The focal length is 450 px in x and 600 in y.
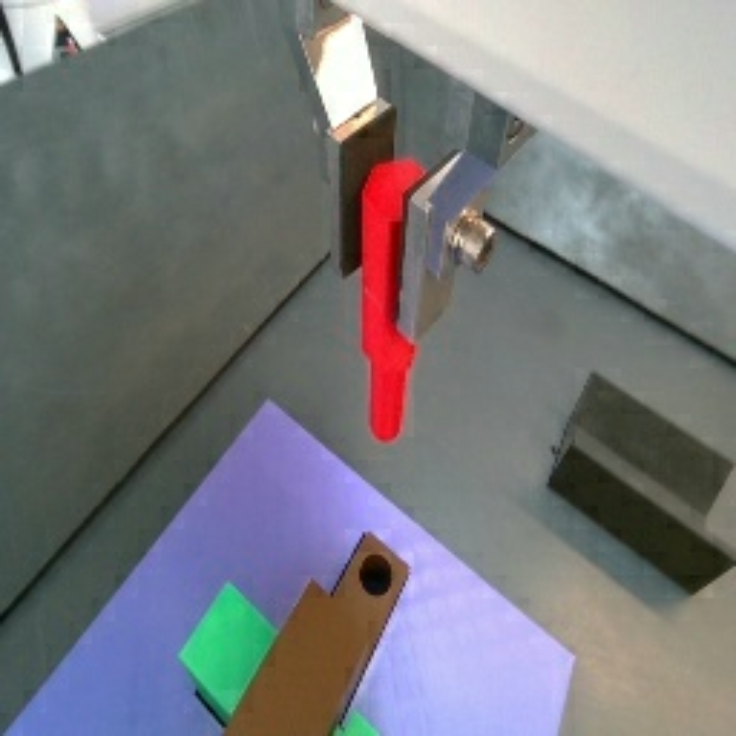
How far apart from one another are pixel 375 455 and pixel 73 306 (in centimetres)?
23.9

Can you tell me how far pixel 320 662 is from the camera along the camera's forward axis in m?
0.168

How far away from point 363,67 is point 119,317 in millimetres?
280

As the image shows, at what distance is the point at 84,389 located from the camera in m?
0.318

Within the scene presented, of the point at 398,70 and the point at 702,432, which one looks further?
the point at 398,70

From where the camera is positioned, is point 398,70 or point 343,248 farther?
point 398,70

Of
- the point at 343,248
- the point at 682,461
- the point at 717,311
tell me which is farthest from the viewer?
the point at 717,311

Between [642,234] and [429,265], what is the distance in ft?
1.613

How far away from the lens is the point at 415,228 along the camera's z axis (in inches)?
4.35

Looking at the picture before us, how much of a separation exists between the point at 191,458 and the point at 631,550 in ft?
1.154

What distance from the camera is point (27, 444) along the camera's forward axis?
0.294 meters

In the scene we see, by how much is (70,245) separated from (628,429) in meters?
0.454

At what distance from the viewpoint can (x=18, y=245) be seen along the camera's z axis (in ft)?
0.966

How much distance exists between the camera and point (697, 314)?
0.479m

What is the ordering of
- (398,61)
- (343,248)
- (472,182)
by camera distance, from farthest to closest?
(398,61) > (343,248) > (472,182)

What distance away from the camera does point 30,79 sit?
0.989 feet

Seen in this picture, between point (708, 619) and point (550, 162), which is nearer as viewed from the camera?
point (708, 619)

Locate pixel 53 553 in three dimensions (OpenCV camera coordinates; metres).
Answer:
(-0.206, 0.092, 0.300)

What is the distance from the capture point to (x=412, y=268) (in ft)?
0.383

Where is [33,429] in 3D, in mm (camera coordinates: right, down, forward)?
(-217, 29, 296)

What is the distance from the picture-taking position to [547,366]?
44.3cm

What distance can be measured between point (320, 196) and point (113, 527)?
305 mm

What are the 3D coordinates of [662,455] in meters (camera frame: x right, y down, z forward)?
(0.256, 0.054, 0.377)
